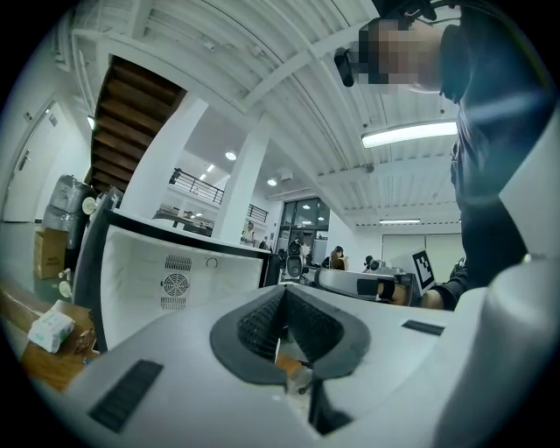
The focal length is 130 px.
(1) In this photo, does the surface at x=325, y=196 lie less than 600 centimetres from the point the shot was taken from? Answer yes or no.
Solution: Yes.
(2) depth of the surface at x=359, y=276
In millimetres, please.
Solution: 154
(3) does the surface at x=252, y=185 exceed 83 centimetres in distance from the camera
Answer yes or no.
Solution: Yes.
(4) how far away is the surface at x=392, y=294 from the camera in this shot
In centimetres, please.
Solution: 14.0
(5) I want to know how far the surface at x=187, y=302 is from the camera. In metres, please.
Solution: 0.383
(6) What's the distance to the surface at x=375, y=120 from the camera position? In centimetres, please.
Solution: 121.4
